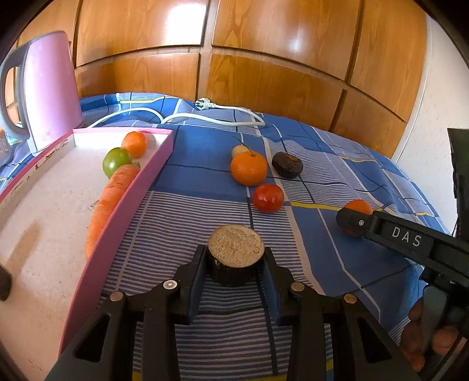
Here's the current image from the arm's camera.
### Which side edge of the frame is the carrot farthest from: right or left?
right

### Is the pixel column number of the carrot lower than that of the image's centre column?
yes

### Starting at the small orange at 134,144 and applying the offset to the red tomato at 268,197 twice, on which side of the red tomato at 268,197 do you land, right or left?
right

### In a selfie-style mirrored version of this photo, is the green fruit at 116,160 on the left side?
no

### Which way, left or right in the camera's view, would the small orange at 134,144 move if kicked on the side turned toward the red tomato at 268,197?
left

